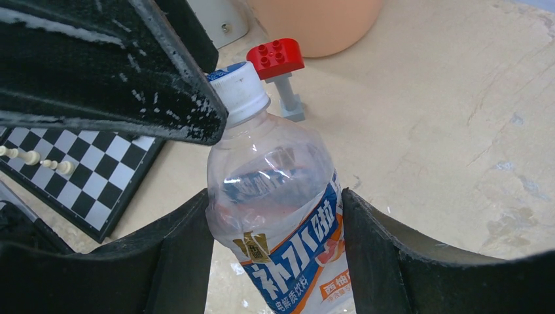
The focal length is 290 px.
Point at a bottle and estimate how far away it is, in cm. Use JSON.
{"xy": [274, 210], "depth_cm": 11.7}
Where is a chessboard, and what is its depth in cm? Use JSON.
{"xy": [89, 195], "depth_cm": 46.1}
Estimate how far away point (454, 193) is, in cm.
37.7
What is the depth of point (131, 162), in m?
0.461
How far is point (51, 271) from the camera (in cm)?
4.3
